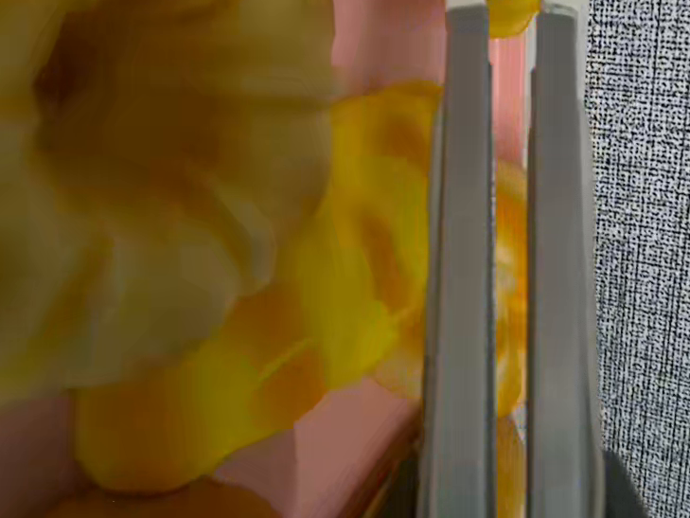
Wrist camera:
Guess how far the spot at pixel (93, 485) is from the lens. 0.163 m
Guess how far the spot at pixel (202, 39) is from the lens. 0.109 m
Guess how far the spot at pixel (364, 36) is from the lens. 0.191 m
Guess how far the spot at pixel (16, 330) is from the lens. 0.092 m
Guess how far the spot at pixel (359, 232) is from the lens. 0.154 m
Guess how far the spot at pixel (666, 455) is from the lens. 0.461 m
